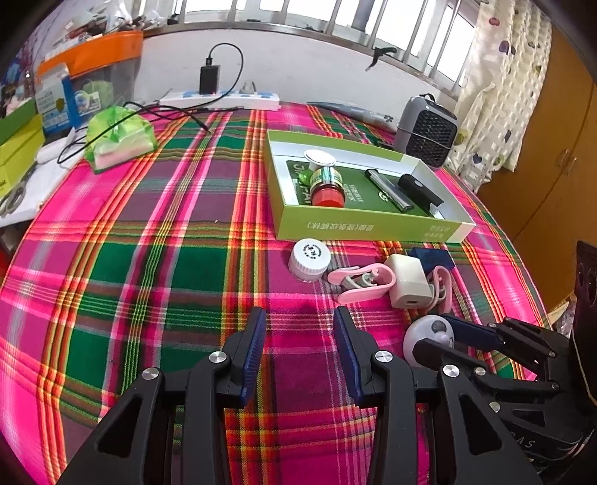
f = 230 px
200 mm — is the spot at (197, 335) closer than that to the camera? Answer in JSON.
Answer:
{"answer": true}
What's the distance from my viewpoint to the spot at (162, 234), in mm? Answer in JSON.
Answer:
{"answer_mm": 160}
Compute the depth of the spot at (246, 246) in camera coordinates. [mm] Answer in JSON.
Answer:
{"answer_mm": 170}
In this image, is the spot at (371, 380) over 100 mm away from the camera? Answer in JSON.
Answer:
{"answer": false}
